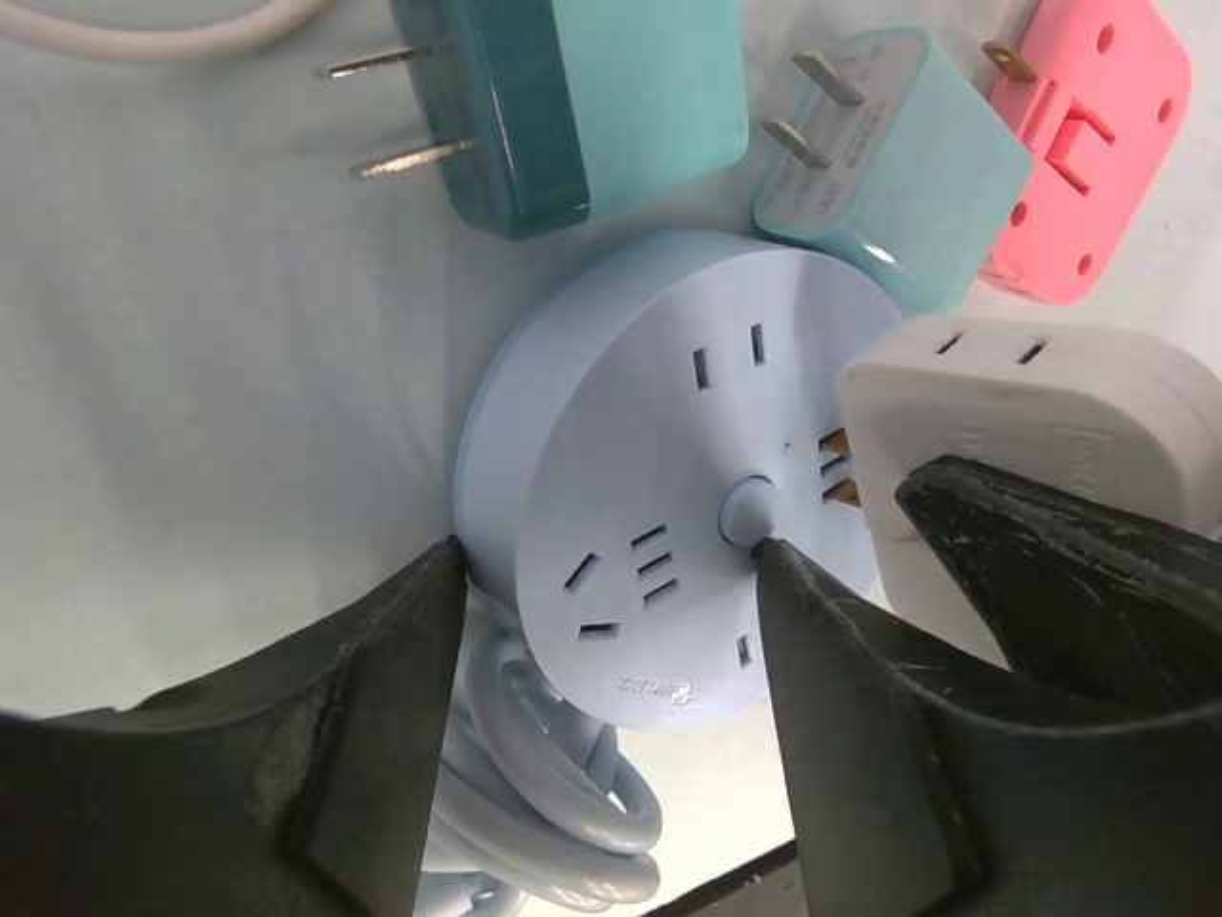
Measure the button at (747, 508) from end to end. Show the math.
Actual size ≈ 1.5 cm
Opposite edges: (743, 549), (751, 476)
Apparent size = √((751 - 743)² + (549 - 476)²) = 73 px
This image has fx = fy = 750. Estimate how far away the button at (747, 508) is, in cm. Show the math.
Distance from the camera = focal length · actual size / apparent size = 750 · 1.5 / 73 = 15.4 cm
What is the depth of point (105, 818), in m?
0.050
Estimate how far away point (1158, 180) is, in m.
0.221
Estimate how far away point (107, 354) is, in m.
0.108
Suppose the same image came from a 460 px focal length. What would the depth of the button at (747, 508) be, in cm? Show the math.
Distance from the camera = focal length · actual size / apparent size = 460 · 1.5 / 73 = 9.5 cm
